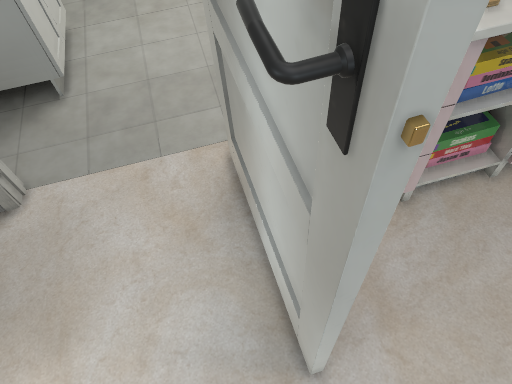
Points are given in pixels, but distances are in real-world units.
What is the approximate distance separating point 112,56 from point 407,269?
175.2 centimetres

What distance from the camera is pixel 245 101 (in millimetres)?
833

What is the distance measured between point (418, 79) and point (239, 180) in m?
1.277

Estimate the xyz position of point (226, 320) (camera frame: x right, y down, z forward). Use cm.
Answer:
(-9.2, 40.2, 119.8)

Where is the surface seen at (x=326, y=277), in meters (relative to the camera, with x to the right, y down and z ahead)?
(0.105, 0.127, 0.571)

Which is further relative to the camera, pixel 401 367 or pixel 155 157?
pixel 155 157

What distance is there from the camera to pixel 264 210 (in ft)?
3.766

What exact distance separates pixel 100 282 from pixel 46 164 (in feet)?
2.083

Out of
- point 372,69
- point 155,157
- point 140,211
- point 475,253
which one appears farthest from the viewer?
point 155,157

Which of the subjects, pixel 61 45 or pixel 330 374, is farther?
pixel 61 45

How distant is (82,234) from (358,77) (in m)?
1.355

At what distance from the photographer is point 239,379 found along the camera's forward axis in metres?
1.100

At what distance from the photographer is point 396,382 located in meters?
1.071

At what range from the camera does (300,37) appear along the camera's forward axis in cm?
42.9

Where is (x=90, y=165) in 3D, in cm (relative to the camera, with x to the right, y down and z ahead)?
(-68.8, -11.0, 159.3)

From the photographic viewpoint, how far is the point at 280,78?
0.282 metres

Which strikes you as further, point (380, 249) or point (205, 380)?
point (380, 249)

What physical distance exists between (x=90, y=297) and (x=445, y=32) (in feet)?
4.317

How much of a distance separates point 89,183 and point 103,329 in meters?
0.606

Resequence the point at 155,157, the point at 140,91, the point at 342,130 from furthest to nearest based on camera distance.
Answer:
1. the point at 140,91
2. the point at 155,157
3. the point at 342,130

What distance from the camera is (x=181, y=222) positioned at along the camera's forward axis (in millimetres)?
1411

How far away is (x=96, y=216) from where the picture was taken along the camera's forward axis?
4.755 feet

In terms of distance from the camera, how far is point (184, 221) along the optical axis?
1.413 metres
